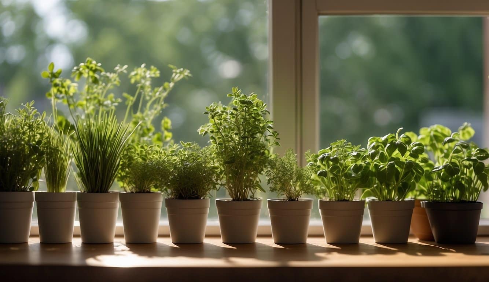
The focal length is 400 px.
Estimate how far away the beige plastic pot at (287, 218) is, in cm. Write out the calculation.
Opposite edges: (290, 200), (290, 244)
Physical size ≈ 13.0 cm
Apparent size = 244 - 200 = 44 px
Depth = focal length * physical size / apparent size = 400 * 13.0 / 44 = 118.2 cm
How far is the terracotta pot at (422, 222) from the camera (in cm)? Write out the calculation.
Opposite edges: (415, 199), (427, 241)
Physical size ≈ 14.0 cm
Apparent size = sqrt((427 - 415)^2 + (241 - 199)^2) = 44 px
Depth = focal length * physical size / apparent size = 400 * 14.0 / 44 = 127.3 cm
